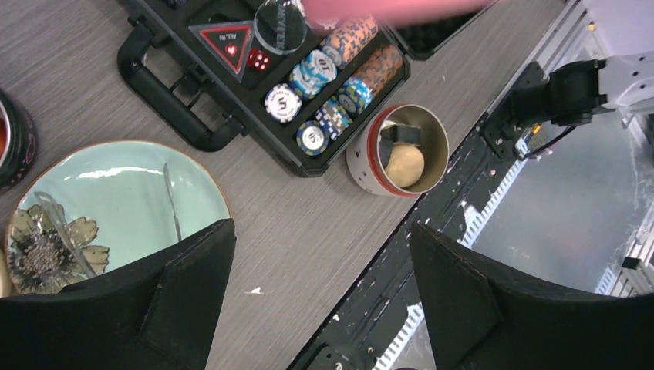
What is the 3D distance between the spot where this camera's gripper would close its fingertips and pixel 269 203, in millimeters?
273

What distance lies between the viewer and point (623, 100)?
432 millimetres

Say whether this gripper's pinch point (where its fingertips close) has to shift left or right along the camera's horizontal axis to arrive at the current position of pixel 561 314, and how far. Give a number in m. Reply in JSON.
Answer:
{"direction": "right", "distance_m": 0.041}

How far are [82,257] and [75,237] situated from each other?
0.022 metres

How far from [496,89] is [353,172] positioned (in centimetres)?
33.1

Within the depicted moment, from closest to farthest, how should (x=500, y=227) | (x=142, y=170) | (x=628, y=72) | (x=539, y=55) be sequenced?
(x=142, y=170) → (x=628, y=72) → (x=500, y=227) → (x=539, y=55)

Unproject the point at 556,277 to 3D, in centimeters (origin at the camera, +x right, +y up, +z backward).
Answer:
(44.5, -17.4, -63.9)

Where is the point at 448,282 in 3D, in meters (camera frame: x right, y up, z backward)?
(0.038, -0.029, -0.103)

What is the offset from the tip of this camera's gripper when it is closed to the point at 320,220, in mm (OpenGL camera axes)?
(-6, -27, -292)

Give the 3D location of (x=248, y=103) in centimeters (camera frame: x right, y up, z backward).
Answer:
(-8.2, 8.8, -35.1)

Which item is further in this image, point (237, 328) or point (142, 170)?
point (237, 328)

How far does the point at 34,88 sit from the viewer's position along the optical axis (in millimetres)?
319

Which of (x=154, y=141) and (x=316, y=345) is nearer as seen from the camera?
(x=154, y=141)

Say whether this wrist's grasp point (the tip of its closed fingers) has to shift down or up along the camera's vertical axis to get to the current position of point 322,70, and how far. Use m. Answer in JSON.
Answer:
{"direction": "up", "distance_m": 0.151}

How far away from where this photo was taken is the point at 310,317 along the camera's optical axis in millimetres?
435

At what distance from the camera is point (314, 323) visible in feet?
1.435

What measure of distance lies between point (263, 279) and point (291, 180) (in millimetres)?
127

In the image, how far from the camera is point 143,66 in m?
0.337

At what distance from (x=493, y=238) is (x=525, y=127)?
8.10 inches

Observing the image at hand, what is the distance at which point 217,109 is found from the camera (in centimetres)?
38.3

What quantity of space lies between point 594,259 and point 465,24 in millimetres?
595

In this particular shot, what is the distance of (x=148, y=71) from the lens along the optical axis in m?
0.338

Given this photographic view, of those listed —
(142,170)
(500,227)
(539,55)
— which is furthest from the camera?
(539,55)

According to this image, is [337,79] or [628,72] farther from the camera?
[628,72]

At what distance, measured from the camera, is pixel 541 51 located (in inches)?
24.73

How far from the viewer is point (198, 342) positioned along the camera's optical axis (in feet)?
0.354

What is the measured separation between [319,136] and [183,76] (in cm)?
16.0
